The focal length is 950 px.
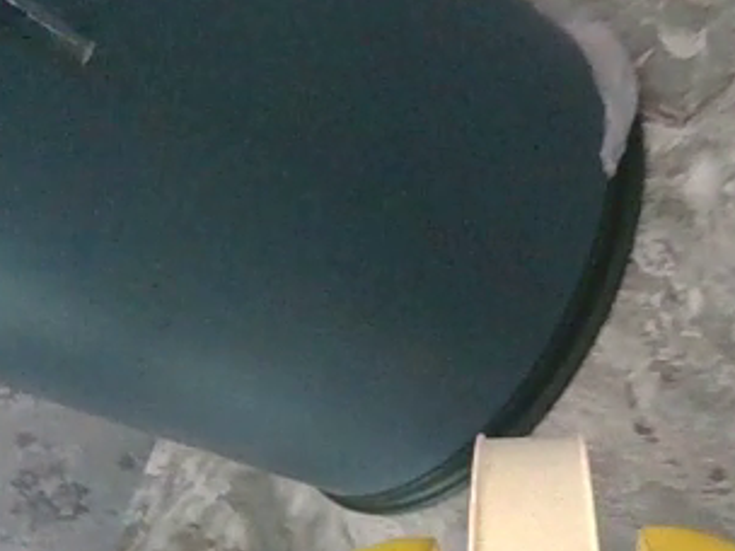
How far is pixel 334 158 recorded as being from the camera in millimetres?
285

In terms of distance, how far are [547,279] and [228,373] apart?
0.110m

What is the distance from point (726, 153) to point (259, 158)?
0.527ft

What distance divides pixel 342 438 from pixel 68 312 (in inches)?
4.13

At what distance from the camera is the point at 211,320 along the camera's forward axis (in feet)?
0.974

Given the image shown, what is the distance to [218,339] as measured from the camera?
303 millimetres

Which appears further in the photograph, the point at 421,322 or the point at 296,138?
the point at 421,322

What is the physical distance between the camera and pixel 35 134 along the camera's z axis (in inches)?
9.99

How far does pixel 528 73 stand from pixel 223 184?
0.400ft

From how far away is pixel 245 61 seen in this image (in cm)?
26.9

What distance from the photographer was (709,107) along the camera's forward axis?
331 millimetres

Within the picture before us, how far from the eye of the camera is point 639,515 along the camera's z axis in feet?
0.947

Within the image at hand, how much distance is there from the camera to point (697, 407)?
0.285m

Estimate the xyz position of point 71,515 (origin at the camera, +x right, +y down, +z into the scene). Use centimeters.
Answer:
(-17.6, 14.5, 61.8)

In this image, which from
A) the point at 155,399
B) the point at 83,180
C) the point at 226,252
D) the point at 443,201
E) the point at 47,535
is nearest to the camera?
the point at 83,180

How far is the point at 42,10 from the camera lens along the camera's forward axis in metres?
0.244

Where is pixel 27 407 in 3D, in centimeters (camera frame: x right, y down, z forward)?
(-19.8, 7.7, 60.6)

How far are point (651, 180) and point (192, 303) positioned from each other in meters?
0.169

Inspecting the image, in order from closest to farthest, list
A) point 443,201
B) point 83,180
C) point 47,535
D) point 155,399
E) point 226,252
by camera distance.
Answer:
point 83,180, point 226,252, point 443,201, point 155,399, point 47,535

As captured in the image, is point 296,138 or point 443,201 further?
point 443,201

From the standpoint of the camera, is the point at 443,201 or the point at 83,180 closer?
the point at 83,180

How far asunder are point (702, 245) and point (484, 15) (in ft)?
0.365

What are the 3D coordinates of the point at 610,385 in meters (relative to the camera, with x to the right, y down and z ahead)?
(0.083, 0.038, 0.319)
